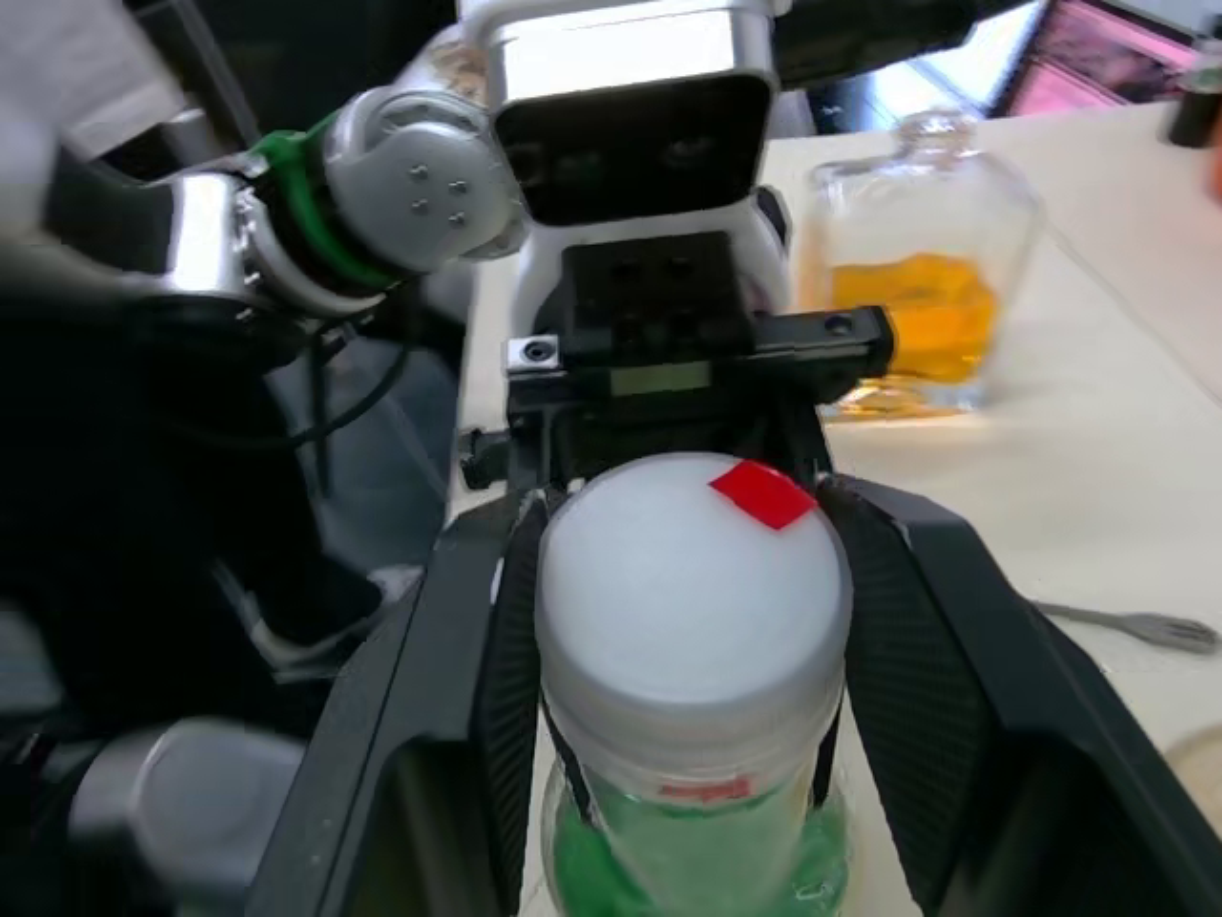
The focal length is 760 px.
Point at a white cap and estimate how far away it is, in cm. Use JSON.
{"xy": [694, 619], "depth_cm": 8.0}
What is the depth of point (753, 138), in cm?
11.6
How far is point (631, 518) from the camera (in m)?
0.092
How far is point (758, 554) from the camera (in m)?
0.086
